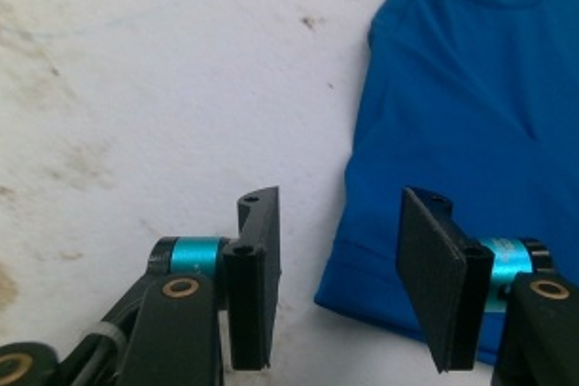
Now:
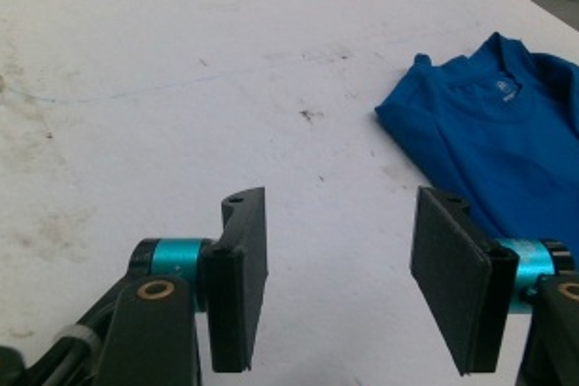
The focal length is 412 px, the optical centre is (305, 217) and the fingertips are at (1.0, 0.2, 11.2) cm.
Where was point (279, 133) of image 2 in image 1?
[281, 43]
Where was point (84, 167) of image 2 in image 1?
[95, 99]
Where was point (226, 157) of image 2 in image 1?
[232, 74]
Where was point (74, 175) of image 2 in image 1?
[87, 107]
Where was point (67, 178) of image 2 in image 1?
[81, 111]
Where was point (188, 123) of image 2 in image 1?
[189, 44]
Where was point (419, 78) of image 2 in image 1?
out of view
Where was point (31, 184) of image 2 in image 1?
[48, 120]
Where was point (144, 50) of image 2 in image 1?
out of view
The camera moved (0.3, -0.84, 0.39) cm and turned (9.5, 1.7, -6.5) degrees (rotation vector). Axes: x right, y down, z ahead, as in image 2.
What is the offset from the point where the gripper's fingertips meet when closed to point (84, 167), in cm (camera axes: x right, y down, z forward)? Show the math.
Match in image 1: (95, 99)
Lens distortion: small
With the camera's turn undone = (95, 99) rotated by (-9.5, -1.7, 6.5) degrees = (98, 146)
Shift in y = 146 - 167 = -21 px
Pixels from centre = 146 - 217 = -71 px
Depth = (focal length * move down - pixels from centre * move ahead) / shift = (412 * (-0.84) - (-71) * 0.39) / (-21) = (-346.08 - (-27.69)) / (-21) = -318.39 / (-21) = 15.2 cm
Right of the camera = (x - centre x) * depth / focal length = (84 - 305) * 15.2 / 412 = -8.2 cm
Down from the camera = (y - centre y) * depth / focal length = (167 - 217) * 15.2 / 412 = -1.8 cm
From the fingertips = (right, down, depth) - fingertips = (-8.2, -1.8, 15.2) - (1.0, 0.2, 11.2) = (-9.2, -2.0, 4.0) cm
Between the fingers? no
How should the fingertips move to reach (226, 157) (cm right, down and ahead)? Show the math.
Match in image 1: (232, 74)
Lens distortion: small, but the shift is too small to rely on once the turn is undone
Depth by eye: about 17.0 cm
Right of the camera = (x - centre x) * depth / focal length = (226 - 305) * 17.0 / 412 = -3.3 cm
Down from the camera = (y - centre y) * depth / focal length = (157 - 217) * 17.0 / 412 = -2.5 cm
From the fingertips = (right, down, depth) - fingertips = (-3.3, -2.5, 17.0) - (1.0, 0.2, 11.2) = (-4.3, -2.7, 5.8) cm
Between the fingers? no
